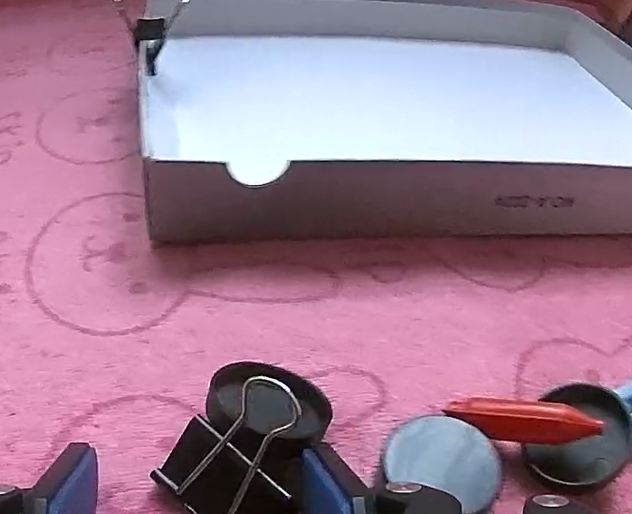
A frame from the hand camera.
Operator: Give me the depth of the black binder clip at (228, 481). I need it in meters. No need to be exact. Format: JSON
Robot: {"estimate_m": 0.15}
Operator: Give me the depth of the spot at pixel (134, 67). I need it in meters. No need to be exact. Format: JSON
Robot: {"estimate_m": 0.37}
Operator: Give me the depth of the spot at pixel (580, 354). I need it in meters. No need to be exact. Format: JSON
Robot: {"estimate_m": 0.22}
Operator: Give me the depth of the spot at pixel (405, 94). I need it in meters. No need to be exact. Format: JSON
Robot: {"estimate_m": 0.36}
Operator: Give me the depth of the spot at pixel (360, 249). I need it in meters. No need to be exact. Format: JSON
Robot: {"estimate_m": 0.25}
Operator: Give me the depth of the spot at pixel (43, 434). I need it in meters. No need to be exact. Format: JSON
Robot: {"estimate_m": 0.17}
